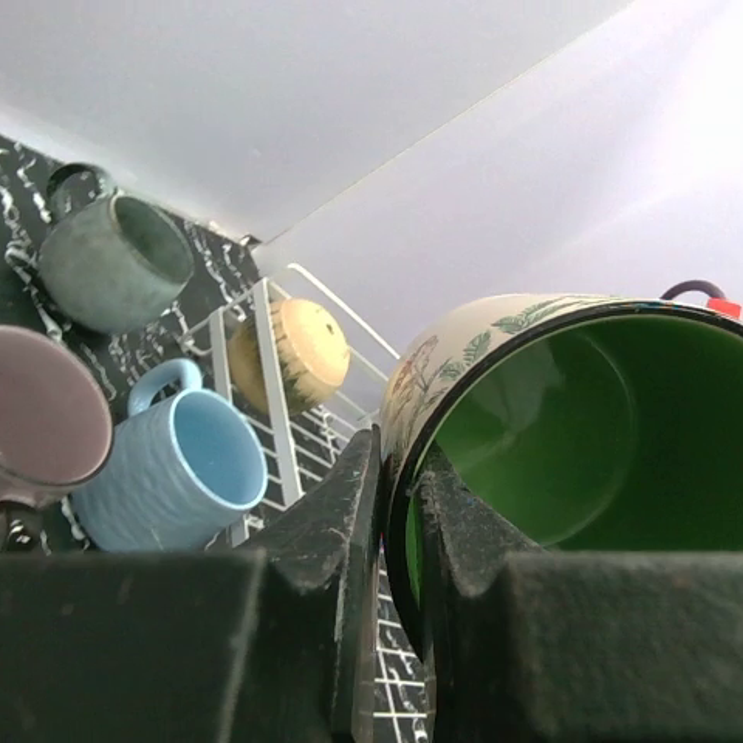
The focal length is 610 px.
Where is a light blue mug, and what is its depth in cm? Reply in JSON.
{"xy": [186, 471], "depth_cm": 36.1}
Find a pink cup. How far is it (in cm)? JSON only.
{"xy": [17, 418], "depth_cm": 32.3}
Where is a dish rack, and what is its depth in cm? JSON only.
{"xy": [310, 440], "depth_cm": 70.2}
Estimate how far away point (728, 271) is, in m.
0.667
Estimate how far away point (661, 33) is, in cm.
72.3
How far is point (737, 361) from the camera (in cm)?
14.1
